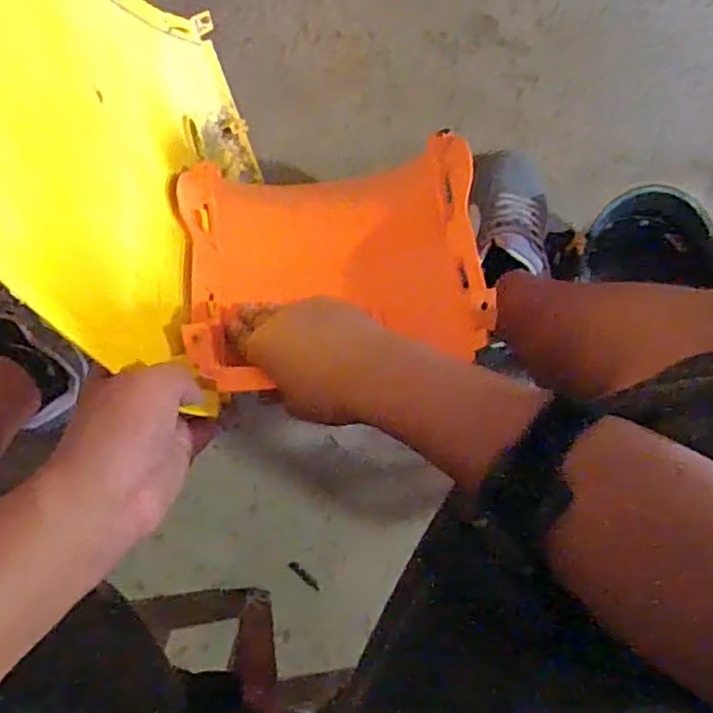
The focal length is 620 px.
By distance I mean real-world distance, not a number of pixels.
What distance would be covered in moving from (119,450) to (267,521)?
48.5 centimetres

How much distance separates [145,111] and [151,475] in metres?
0.327

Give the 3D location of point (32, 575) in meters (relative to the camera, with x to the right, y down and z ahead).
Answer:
(-0.148, 0.100, 0.285)

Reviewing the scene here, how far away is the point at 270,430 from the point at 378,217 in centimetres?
34.6

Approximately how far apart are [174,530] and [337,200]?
1.496 ft

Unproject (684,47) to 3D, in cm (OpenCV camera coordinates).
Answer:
(42.3, -40.0, 80.7)

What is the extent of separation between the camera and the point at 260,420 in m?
0.771

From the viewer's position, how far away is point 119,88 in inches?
18.53

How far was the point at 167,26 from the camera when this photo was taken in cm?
56.2

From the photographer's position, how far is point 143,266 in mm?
444

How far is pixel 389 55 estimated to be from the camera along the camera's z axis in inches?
30.90

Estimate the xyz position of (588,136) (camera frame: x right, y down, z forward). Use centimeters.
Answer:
(30.1, -28.5, 81.0)

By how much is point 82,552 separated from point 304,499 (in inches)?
19.16

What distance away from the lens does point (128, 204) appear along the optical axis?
0.455 meters

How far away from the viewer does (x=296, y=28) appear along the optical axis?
773 mm

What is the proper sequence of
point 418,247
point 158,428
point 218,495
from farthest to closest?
1. point 218,495
2. point 418,247
3. point 158,428

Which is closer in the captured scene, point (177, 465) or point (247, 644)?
point (177, 465)

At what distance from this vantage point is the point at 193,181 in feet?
1.719

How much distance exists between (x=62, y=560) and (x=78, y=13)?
14.05 inches

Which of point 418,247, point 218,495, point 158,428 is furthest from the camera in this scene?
point 218,495

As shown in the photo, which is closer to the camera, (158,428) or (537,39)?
(158,428)

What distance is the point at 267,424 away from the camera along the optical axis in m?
0.773
